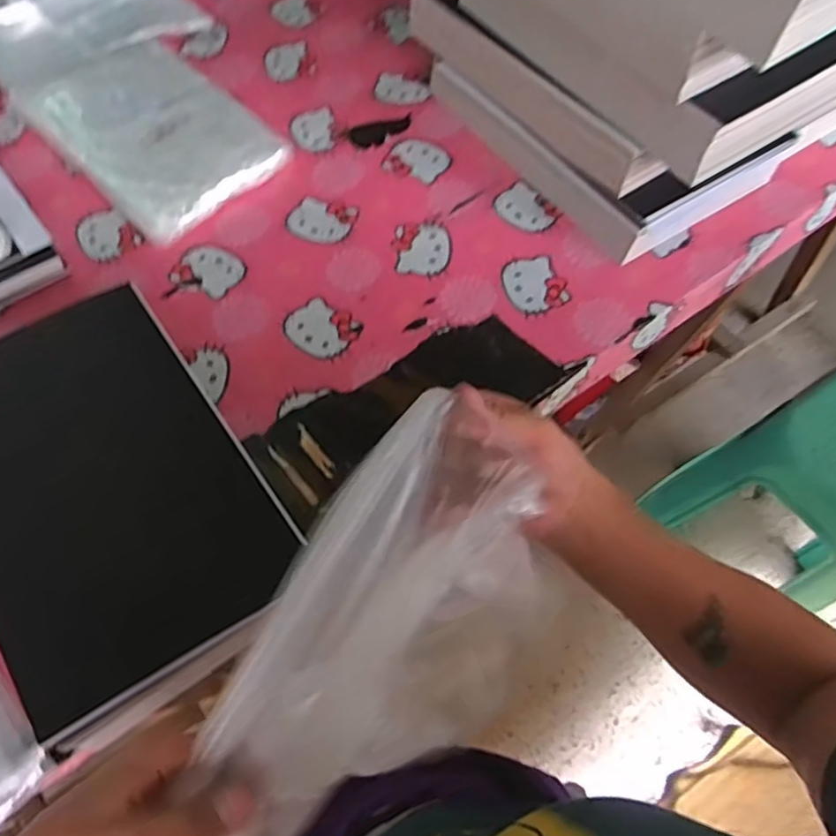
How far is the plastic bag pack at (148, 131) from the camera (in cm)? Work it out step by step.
Opposite edges: (10, 93), (289, 156)
Real span ≈ 37.4 cm
Span in the image = √((289 − 10)² + (156 − 93)²) = 286 px
Focal length ≈ 640 px
Distance from the camera = focal length × real span ÷ span in the image = 640 × 37.4 ÷ 286 = 83.7 cm
